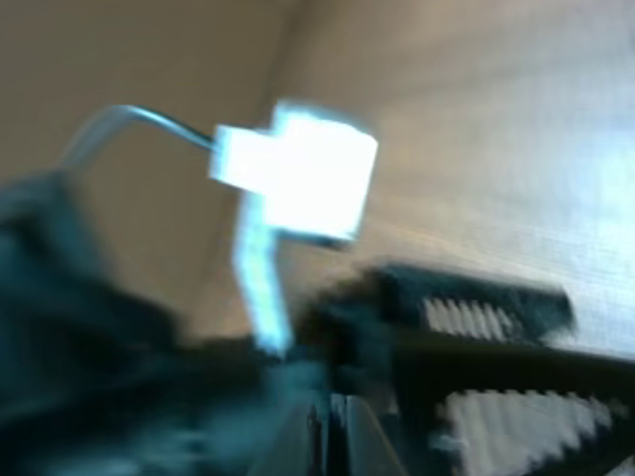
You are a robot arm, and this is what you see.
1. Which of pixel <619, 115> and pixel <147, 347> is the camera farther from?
I think pixel <619, 115>.
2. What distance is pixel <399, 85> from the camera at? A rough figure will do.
The depth is 54cm.
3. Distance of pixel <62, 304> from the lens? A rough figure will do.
Close to 18cm.
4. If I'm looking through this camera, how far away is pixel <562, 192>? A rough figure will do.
The depth is 36cm.
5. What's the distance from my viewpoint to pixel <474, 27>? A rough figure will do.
It's 47cm away.
